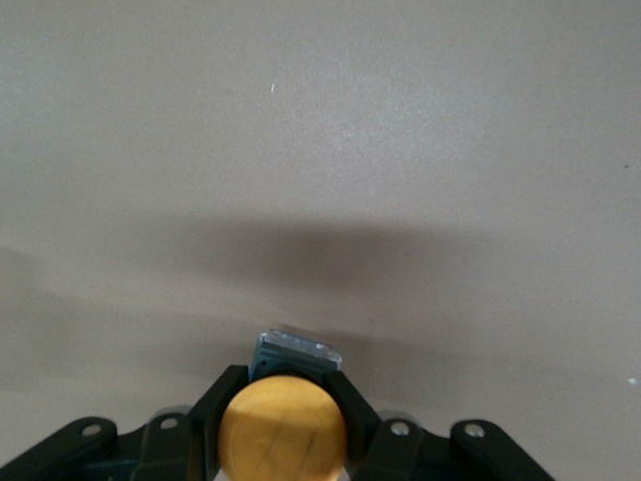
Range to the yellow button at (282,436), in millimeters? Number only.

127

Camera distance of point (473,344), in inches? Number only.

8.4

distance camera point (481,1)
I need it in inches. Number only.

7.6

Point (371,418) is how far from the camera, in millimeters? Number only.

120

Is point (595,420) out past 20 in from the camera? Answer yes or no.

No

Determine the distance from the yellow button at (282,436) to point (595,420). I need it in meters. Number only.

0.175

